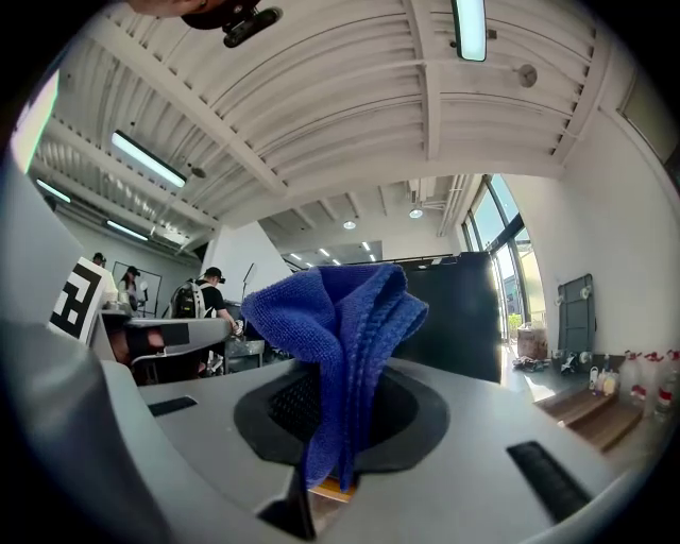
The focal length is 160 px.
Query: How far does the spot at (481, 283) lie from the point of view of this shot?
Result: The camera is 0.220 m from the spot at (481, 283).
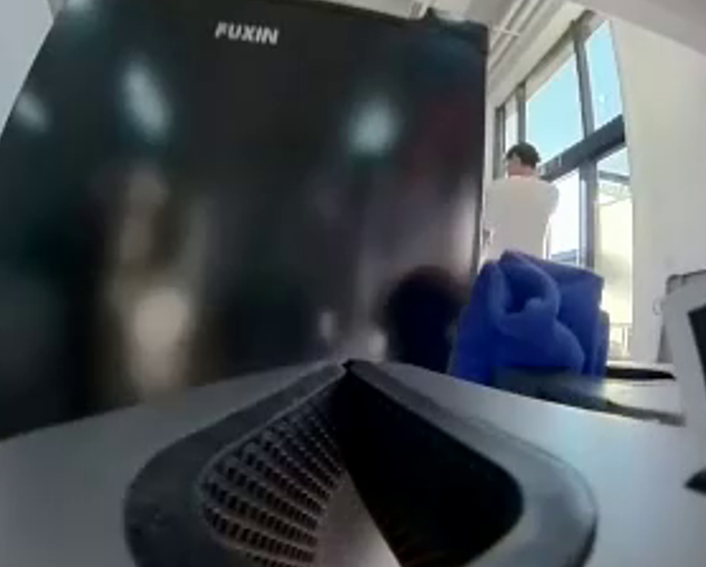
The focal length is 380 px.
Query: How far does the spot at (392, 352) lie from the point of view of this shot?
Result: The camera is 0.269 m from the spot at (392, 352).
